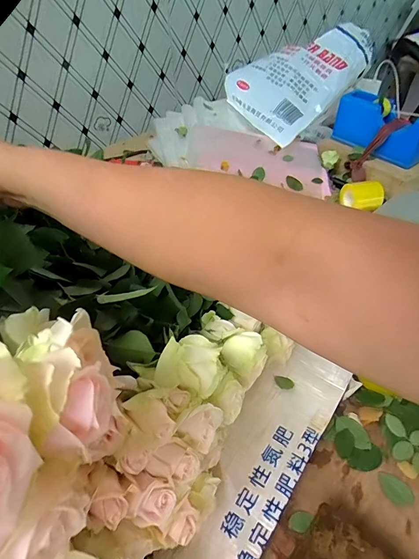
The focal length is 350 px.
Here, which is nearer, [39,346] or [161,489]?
[39,346]

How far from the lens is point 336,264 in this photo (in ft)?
0.593

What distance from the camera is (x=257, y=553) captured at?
31.9 cm

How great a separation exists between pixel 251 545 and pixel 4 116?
3.564 feet

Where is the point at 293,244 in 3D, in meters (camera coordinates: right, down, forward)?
(0.044, -0.019, 0.187)

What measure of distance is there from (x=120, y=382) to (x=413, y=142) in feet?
2.413

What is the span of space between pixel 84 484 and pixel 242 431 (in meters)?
0.206

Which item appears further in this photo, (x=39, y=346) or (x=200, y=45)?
(x=200, y=45)

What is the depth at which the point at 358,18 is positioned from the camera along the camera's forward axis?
1.850m

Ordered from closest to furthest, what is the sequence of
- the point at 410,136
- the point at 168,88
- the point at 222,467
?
1. the point at 222,467
2. the point at 410,136
3. the point at 168,88

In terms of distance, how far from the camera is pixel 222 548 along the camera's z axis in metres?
0.324

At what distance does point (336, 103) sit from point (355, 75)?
0.366 feet

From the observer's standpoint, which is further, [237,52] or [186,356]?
[237,52]

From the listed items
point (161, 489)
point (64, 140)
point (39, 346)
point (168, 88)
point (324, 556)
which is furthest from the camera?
point (168, 88)

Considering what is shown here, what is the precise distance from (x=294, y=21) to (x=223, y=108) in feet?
3.112

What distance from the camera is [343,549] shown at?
29.9 centimetres

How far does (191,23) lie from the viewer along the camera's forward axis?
1.175 m

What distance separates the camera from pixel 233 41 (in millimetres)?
1324

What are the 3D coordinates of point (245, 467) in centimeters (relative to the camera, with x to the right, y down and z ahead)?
(3.9, 20.1, 37.7)

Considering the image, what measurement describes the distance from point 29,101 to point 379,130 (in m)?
0.891

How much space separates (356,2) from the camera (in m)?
1.694

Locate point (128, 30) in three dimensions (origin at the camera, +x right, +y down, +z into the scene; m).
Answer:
(-0.241, -0.739, 1.044)

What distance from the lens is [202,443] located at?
0.965 ft
